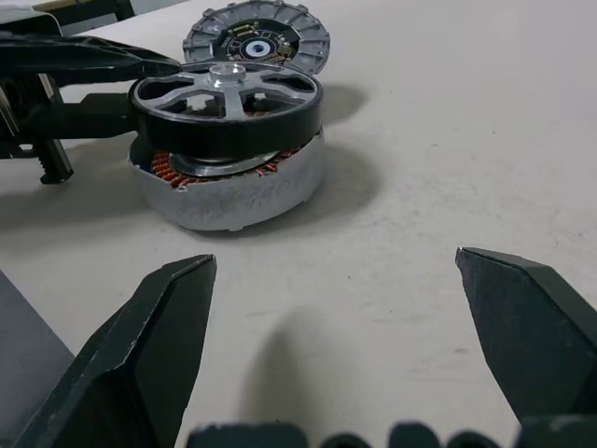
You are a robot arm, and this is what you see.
farther item, point (169,321) vs point (14,63):
Point (14,63)
farther item, the housing at (234,191) vs point (451,140):
Point (451,140)
farther item, point (332,300) vs point (65,245):
Point (65,245)
measured depth of point (564,236):
136 mm
measured depth of point (561,265):
127 mm
real distance point (332,300) to the housing at (234,191):
57 mm
dist point (451,140) to point (65,245):
201 mm
point (14,63) to point (564,236) dist:
234 mm
